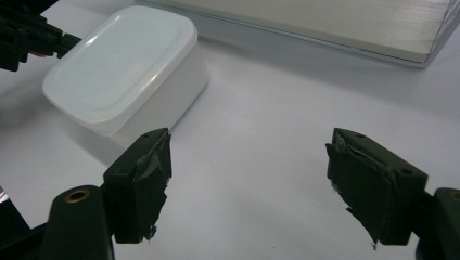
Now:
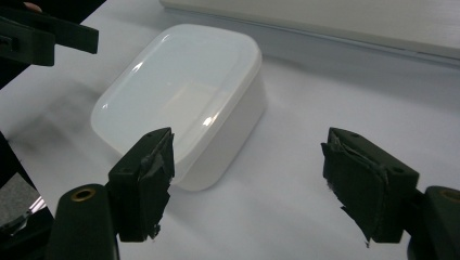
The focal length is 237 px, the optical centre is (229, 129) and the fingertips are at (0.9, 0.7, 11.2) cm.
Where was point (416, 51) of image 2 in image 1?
[360, 48]
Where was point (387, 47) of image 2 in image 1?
[333, 43]
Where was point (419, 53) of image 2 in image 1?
[361, 50]
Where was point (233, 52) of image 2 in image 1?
[172, 31]
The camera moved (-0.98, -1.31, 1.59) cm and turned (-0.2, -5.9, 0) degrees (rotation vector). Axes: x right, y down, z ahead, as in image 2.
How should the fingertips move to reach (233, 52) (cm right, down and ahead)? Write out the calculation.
In image 1: (172, 31)
Lens distortion: too large to triangulate
Depth by eye ≈ 17.4 cm
Right of the camera = (x − centre x) × depth / focal length = (233 − 229) × 17.4 / 237 = 0.3 cm
Down from the camera = (y − centre y) × depth / focal length = (52 − 129) × 17.4 / 237 = -5.7 cm
From the fingertips = (right, down, depth) − fingertips = (0.3, -5.7, 17.4) − (0.9, 0.7, 11.2) = (-0.6, -6.4, 6.2) cm
Between the fingers? no
